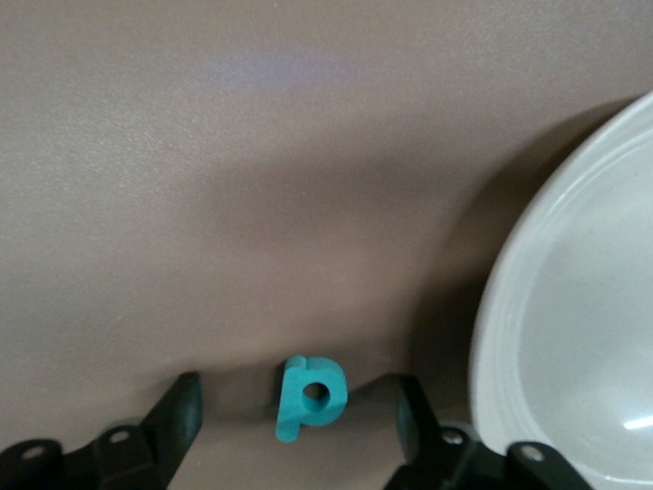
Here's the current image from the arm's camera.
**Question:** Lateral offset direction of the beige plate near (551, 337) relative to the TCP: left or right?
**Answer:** right

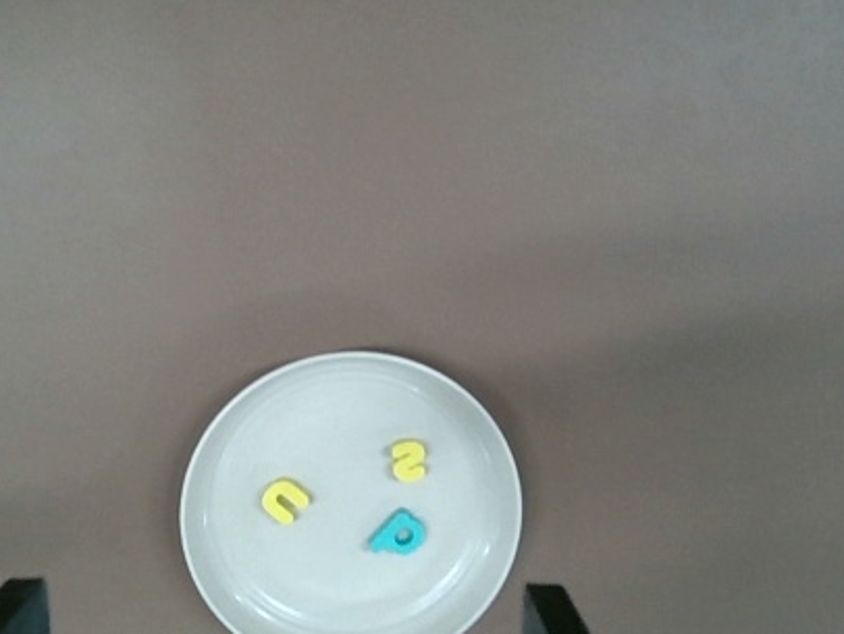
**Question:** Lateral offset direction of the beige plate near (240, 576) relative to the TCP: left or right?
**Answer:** left

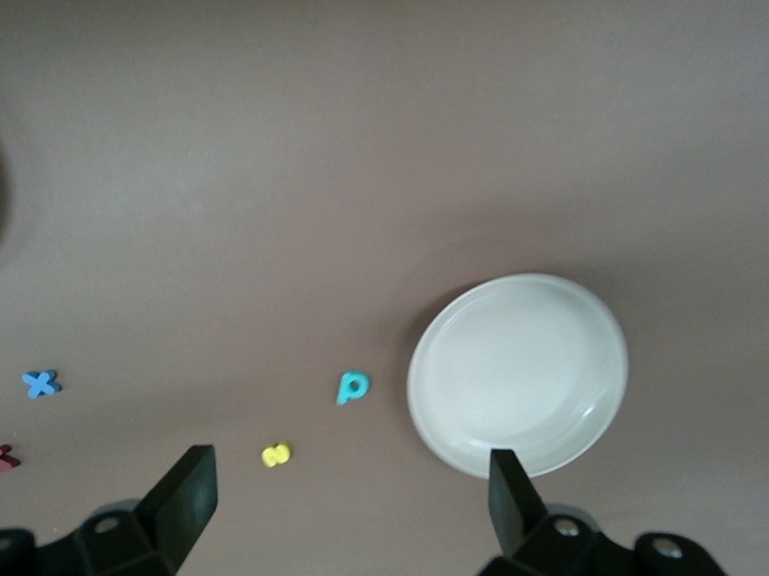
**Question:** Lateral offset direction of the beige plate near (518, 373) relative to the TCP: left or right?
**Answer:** right

